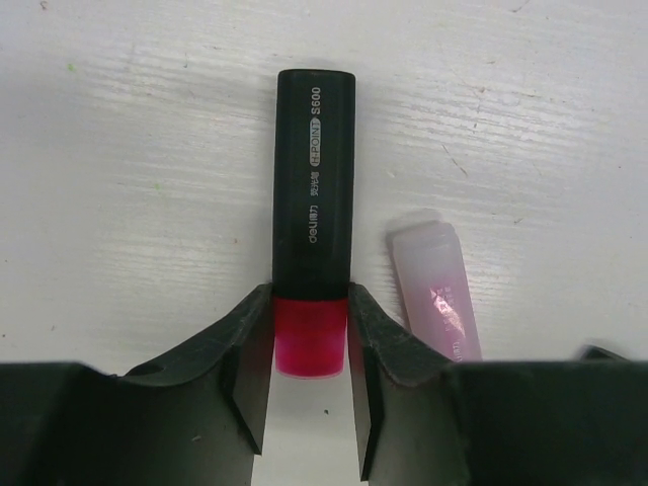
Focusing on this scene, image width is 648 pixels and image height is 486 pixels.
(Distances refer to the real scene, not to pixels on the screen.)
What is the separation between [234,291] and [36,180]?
7.8cm

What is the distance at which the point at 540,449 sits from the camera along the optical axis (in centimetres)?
3.1

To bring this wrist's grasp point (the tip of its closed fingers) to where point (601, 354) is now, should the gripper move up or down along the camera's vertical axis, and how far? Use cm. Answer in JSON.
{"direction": "down", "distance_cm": 2.7}

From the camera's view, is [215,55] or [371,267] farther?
[371,267]

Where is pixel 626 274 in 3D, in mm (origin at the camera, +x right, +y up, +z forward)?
(118, -10, 155)

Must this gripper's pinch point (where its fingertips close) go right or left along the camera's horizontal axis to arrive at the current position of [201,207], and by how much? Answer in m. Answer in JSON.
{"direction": "left", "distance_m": 0.038}

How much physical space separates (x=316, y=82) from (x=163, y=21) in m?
0.053

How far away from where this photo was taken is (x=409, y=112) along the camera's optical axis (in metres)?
0.134

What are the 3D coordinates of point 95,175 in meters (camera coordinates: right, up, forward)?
(-0.080, 0.025, 0.136)

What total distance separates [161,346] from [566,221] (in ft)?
0.534

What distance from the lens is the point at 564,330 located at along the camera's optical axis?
0.527 feet

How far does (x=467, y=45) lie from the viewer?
0.129m

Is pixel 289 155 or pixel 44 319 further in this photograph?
pixel 44 319

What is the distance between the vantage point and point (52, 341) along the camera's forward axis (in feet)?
0.501

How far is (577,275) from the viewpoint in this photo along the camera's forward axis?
0.154 meters

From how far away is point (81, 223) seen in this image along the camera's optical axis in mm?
140

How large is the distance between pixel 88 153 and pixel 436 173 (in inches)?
4.75

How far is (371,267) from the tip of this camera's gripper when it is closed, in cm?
2.4

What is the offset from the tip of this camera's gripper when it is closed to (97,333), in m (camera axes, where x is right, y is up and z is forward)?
(-0.083, -0.017, 0.003)

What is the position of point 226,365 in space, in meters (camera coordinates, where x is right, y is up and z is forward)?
(-0.020, -0.023, 0.078)

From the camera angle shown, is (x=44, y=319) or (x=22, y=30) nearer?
(x=22, y=30)

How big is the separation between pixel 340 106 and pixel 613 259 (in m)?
0.121

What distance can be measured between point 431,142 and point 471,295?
2.41 inches

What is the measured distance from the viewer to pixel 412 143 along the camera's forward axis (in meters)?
0.137

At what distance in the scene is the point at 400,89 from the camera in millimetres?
132
